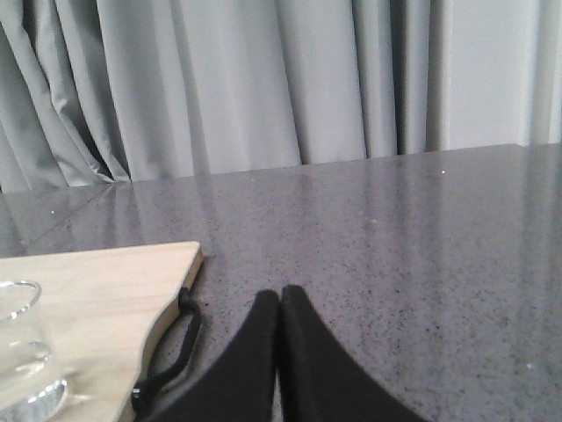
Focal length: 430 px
**How far off is pixel (412, 338) from whoever took this picture? Answer in a sentence.**
Pixel (412, 338) sits 26.8 cm from the camera.

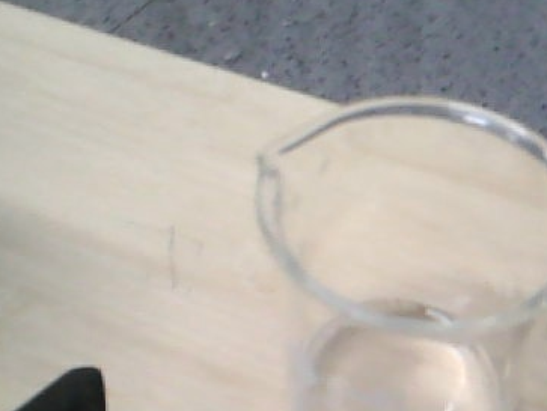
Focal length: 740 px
**How far off is pixel (214, 396) from whoever took this picture? Answer in a sentence.**
Pixel (214, 396) sits 15.1 cm from the camera.

